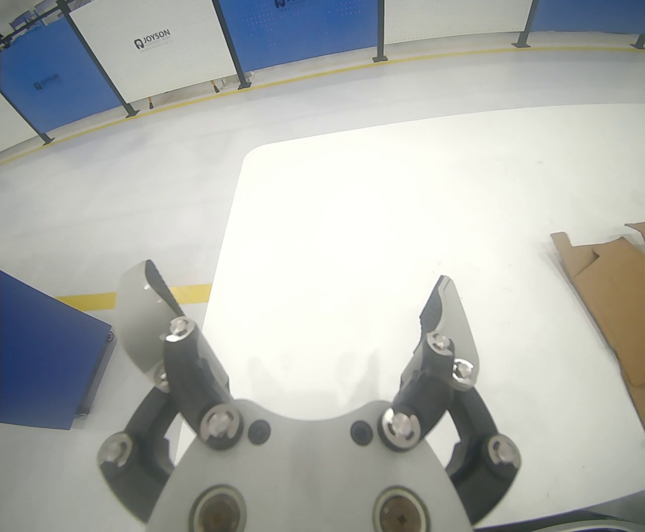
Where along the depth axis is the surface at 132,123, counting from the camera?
285cm
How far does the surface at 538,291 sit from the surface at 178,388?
35cm
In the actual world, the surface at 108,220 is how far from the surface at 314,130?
170cm
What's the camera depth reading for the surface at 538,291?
26cm
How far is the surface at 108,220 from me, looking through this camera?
170cm
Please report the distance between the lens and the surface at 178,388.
7cm
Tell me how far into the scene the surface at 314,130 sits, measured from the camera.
191cm
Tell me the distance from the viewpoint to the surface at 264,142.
194cm
